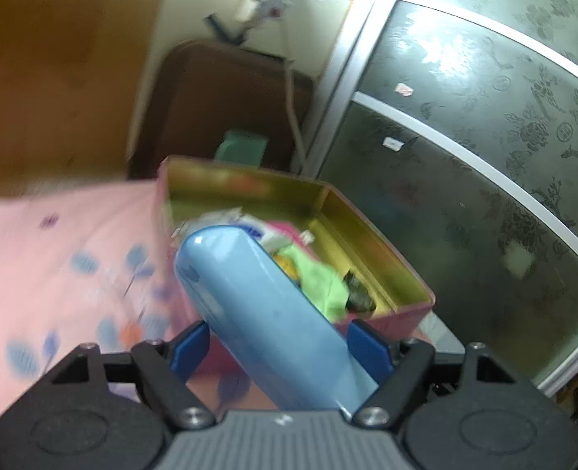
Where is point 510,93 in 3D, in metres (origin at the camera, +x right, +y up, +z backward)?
(0.395, 0.261, -0.392)

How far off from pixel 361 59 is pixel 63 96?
57.8cm

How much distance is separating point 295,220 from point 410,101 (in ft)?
1.103

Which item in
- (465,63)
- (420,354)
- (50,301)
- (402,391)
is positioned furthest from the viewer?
(465,63)

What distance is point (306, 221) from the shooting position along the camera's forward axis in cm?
54.8

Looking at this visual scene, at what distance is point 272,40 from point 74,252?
0.507 m

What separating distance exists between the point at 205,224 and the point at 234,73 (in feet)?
0.944

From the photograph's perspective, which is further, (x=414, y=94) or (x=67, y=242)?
(x=414, y=94)

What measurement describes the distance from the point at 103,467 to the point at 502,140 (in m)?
0.603

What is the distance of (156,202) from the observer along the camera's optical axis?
0.388 meters

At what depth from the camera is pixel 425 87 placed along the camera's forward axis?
1.658 feet

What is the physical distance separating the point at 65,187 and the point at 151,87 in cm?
21.1

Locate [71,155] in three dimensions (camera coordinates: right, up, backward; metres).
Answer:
(-0.345, 0.133, -0.382)

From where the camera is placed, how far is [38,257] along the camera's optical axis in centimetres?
25.0

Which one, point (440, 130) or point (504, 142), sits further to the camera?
point (440, 130)

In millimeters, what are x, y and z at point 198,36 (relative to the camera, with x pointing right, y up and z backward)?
(-146, 331, -409)

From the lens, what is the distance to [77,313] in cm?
22.1

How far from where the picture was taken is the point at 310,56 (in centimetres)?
59.3

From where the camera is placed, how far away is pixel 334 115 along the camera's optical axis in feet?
2.130

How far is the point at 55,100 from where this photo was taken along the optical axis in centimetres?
30.9

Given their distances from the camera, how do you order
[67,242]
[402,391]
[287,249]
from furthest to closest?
[287,249] → [67,242] → [402,391]

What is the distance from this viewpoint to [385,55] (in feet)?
1.794

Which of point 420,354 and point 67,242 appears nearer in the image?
point 420,354
